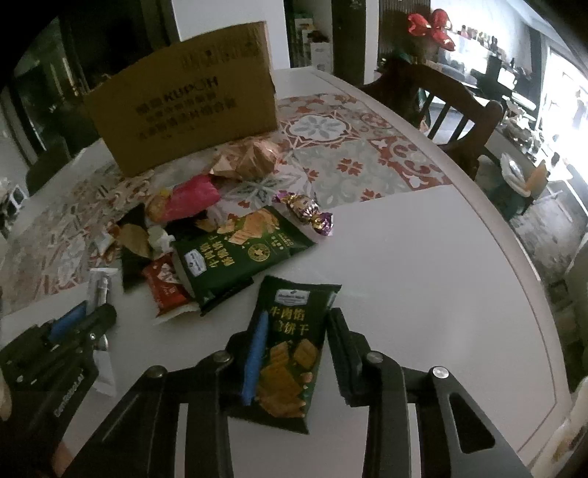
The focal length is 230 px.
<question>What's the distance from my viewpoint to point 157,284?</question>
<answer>About 135 mm.</answer>
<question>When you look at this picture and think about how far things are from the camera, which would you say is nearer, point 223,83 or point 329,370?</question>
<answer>Point 329,370.</answer>
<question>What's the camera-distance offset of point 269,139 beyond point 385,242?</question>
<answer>About 90 mm.</answer>
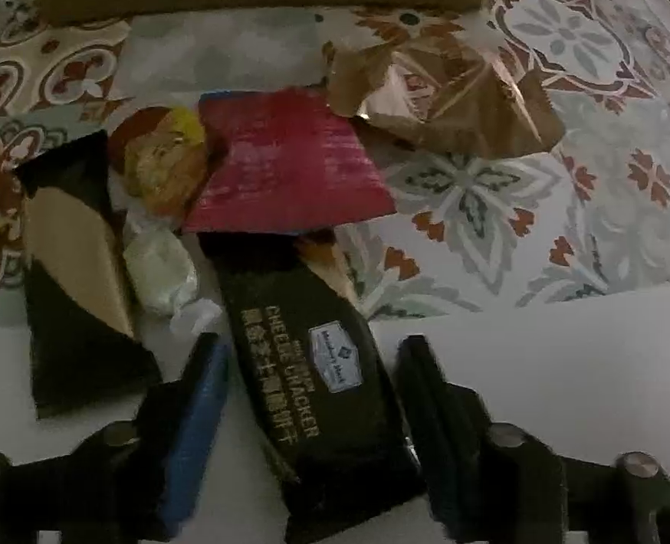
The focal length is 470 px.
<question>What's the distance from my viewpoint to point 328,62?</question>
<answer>About 182 mm.</answer>
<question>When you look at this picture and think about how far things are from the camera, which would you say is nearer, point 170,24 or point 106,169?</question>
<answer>Point 106,169.</answer>
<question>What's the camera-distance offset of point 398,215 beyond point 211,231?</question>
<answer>About 28 mm.</answer>
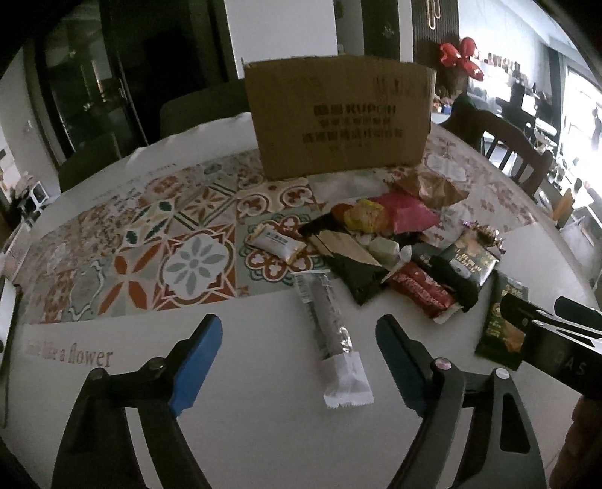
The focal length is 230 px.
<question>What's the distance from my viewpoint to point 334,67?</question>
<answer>About 180 mm.</answer>
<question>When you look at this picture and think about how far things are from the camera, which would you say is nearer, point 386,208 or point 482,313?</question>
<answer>Point 482,313.</answer>
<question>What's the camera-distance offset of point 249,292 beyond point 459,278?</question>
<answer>About 41 mm.</answer>
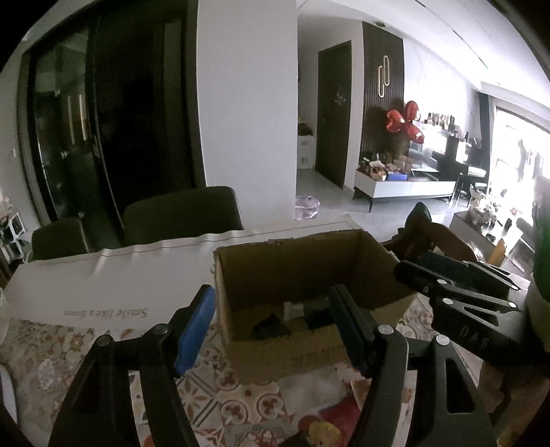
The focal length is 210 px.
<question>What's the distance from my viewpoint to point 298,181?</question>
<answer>About 3068 mm.</answer>
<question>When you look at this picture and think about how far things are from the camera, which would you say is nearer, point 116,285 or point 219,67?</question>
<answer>Point 116,285.</answer>
